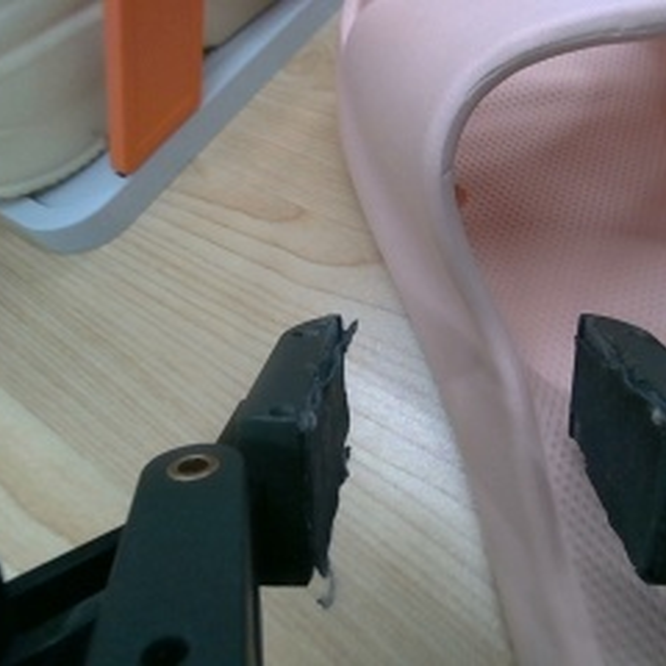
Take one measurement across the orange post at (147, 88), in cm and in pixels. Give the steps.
Physical size ~ 3.0 cm
Opposite edges: (109, 88), (201, 88)
Apparent size = 201 - 109 = 92 px
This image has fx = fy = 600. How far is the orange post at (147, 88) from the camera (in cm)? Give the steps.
Distance from the camera = focal length * physical size / apparent size = 600 * 3.0 / 92 = 19.6 cm
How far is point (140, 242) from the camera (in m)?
0.198
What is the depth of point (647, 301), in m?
0.156
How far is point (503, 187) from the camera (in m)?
0.179
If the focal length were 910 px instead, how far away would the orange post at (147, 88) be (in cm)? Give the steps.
Distance from the camera = focal length * physical size / apparent size = 910 * 3.0 / 92 = 29.7 cm
